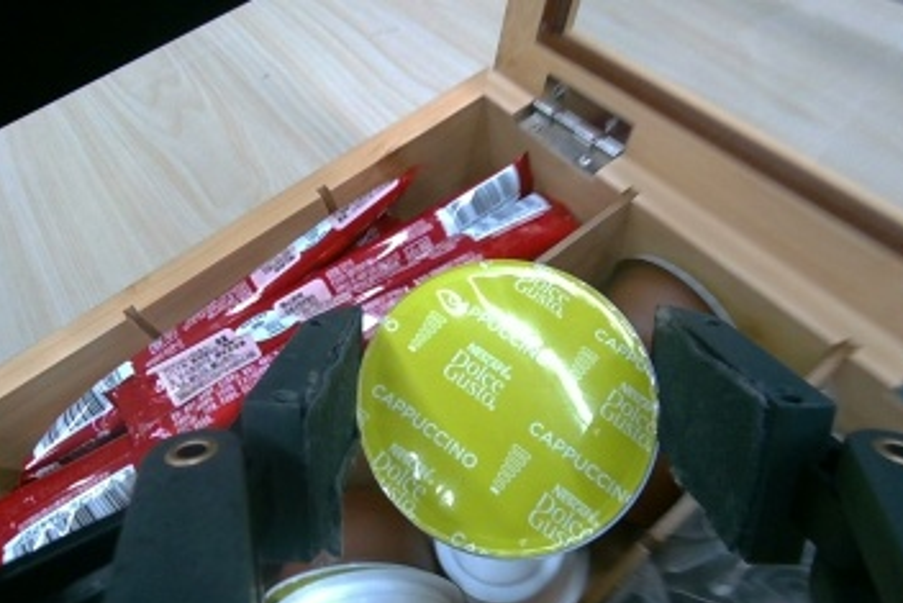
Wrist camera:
the lid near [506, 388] is the destination; in depth from the camera, the hinge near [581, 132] goes closer
Toward the lid, the hinge must move in the image in this vertical direction: down.
